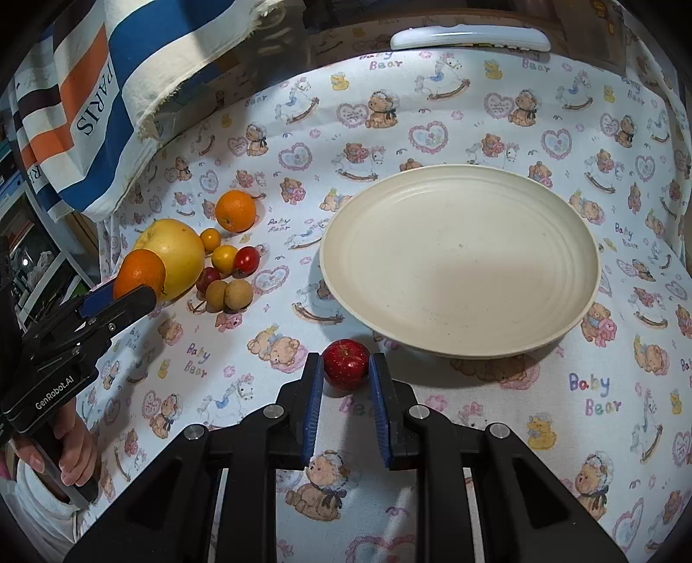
Input: How far is the spot at 132,246 from the spot at 568,281?
A. 114.7 centimeters
B. 33.9 centimeters
C. 62.3 centimeters
Output: C
Input: camera to the spot at 132,246 distance pls
A. 38.8 centimeters
B. 82.2 centimeters
C. 174.2 centimeters
Output: A
Input: Kindly provide the distance between the spot at 399,172 and the spot at 237,251.
A. 28.1 centimeters
B. 7.0 centimeters
C. 11.1 centimeters
D. 17.7 centimeters
Output: D
Input: Check which of the spot at 365,87 and the spot at 399,172 is farther from the camera.
A. the spot at 399,172
B. the spot at 365,87
Output: A
